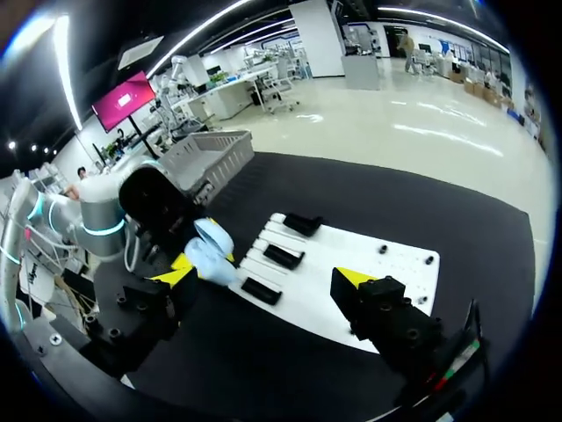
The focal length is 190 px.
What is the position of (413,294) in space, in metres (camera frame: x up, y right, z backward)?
(-0.117, 0.189, -0.170)

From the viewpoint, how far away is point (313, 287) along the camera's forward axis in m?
0.23

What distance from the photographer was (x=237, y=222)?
0.36 meters

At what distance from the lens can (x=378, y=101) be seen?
228.5 cm

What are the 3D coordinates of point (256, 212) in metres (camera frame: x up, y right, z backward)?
(-0.014, -0.027, -0.365)

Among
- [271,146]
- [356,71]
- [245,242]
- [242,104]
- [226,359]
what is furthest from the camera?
[242,104]

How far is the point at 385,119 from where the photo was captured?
1.87 m

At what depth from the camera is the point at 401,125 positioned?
5.570ft

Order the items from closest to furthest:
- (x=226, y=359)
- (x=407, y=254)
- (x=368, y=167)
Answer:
(x=226, y=359) → (x=407, y=254) → (x=368, y=167)

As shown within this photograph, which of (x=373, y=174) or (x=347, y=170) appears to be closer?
(x=373, y=174)

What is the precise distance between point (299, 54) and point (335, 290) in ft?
18.69

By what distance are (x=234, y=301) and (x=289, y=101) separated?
136.00 inches

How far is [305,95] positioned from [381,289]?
3.90 metres

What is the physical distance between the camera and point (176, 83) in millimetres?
1936

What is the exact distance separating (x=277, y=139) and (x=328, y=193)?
79.19 inches

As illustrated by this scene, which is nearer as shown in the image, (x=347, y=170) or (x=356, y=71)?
(x=347, y=170)

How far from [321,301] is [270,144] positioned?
2.11m

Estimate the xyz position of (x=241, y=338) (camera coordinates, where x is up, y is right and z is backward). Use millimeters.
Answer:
(-184, -41, -208)

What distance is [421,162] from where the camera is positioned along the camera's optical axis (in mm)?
1252

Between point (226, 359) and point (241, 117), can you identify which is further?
point (241, 117)

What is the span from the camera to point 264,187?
409 mm

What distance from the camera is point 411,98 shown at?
85.52 inches

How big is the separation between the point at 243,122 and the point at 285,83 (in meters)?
1.05
